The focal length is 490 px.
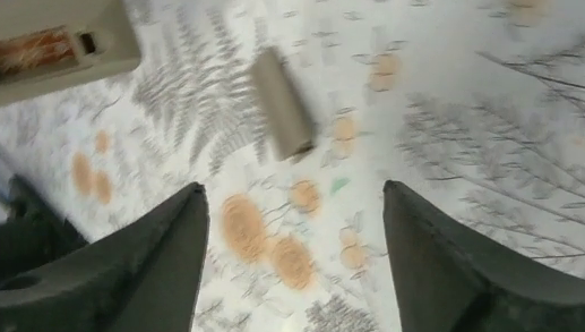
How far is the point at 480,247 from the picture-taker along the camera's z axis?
9.2 centimetres

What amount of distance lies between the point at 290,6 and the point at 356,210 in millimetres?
104

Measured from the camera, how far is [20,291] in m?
0.07

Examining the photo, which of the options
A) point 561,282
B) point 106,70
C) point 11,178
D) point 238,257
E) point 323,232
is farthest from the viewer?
point 11,178

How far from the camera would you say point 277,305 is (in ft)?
0.91

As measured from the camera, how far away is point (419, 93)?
19.7cm

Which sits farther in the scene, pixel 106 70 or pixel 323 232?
pixel 323 232

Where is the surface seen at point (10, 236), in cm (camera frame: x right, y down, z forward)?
(-26.3, 6.5, 46.2)

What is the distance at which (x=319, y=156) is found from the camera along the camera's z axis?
0.785 feet

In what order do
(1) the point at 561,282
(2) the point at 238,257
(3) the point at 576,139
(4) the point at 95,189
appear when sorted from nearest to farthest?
(1) the point at 561,282 → (3) the point at 576,139 → (2) the point at 238,257 → (4) the point at 95,189

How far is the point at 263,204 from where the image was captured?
273mm

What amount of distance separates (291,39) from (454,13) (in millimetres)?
85

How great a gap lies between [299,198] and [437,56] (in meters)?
0.10

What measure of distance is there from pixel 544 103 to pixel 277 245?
0.15 meters

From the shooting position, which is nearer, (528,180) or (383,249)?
(528,180)

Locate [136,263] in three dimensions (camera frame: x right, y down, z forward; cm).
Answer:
(-2.7, 1.7, 8.7)

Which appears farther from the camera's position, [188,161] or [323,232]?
[188,161]

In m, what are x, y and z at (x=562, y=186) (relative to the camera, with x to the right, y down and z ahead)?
(0.092, 0.007, 0.166)

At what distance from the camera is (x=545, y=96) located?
16.4 centimetres

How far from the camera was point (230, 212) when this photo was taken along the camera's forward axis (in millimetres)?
295

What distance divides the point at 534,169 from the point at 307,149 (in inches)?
4.20

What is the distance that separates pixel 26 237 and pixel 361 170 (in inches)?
14.95

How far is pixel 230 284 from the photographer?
0.31 metres
